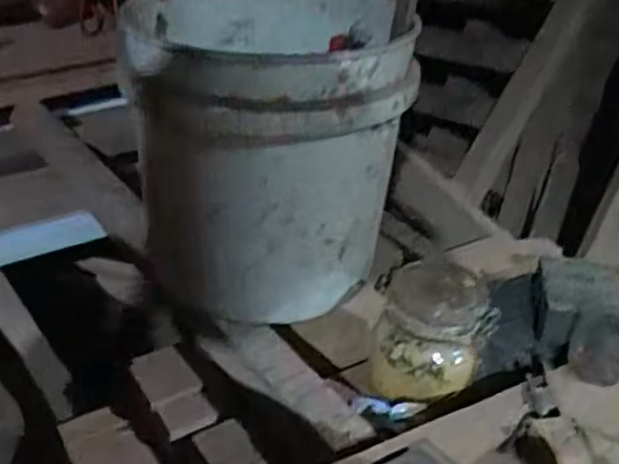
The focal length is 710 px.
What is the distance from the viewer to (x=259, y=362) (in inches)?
27.24

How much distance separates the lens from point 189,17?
74.8 centimetres

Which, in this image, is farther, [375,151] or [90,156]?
[90,156]

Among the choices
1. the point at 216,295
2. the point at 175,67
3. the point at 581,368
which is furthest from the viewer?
the point at 216,295

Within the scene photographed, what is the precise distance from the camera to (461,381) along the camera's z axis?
685mm

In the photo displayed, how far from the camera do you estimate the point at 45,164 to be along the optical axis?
1.256 metres

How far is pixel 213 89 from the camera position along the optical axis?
2.021 ft

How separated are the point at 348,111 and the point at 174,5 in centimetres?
24.6

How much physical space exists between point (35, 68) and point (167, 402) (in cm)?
73.4

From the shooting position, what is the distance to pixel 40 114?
1235mm

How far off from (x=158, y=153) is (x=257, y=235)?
133 mm

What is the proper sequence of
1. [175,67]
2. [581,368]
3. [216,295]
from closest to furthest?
[175,67] → [581,368] → [216,295]

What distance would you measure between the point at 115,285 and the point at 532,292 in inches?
38.42

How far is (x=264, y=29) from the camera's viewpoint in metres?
0.799

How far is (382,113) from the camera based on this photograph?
623 millimetres

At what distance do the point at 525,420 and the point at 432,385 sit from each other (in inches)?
4.64

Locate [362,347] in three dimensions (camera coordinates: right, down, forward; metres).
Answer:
(0.064, 0.140, 0.870)

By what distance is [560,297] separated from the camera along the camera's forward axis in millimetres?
654

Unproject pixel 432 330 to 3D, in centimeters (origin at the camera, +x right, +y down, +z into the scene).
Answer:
(11.3, 9.1, 66.3)

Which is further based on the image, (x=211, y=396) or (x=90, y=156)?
(x=90, y=156)

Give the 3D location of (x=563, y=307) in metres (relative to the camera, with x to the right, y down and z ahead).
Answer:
(0.225, 0.067, 0.647)

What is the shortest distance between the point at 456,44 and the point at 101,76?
0.664 metres
